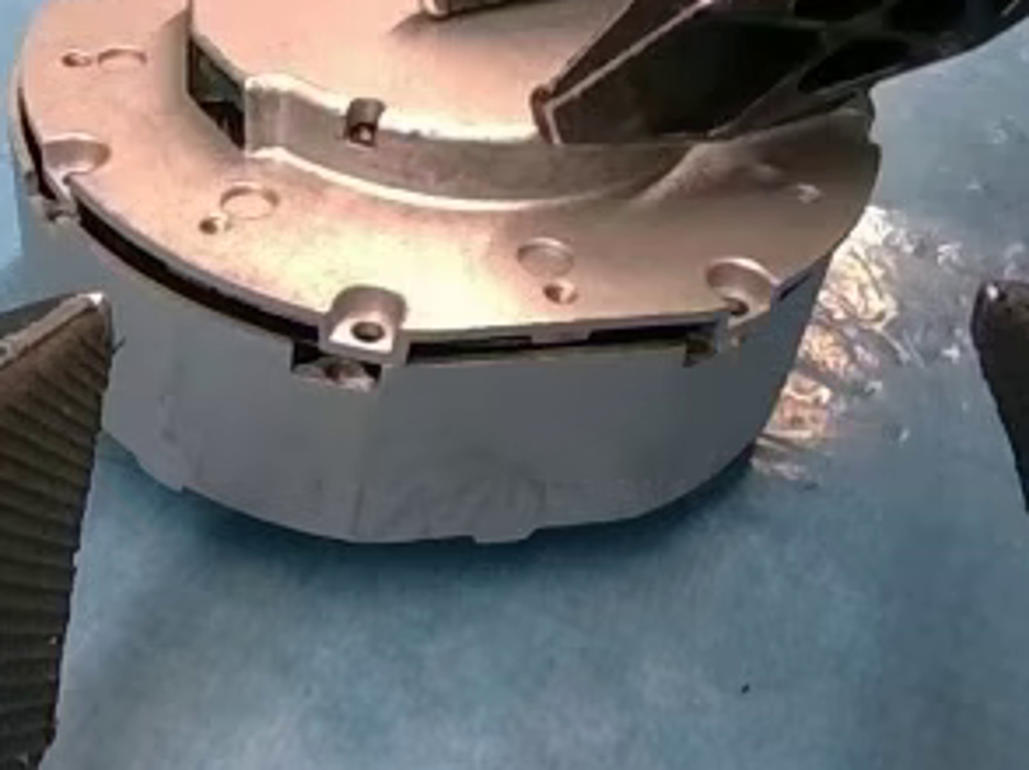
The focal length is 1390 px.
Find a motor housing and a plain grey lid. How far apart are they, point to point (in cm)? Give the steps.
Motor housing: at (404, 414), depth ≈ 12.3 cm
Plain grey lid: at (264, 110), depth ≈ 13.3 cm
Offset across the image ≈ 3.1 cm
Depth offset = 13.3 - 12.3 = 1.0 cm
Distance = √(offset across the image² + depth offset²) = √(3.1² + 1.0²) = 3.3 cm
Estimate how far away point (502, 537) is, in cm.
13.6
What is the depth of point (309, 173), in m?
0.133
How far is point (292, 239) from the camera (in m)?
0.125
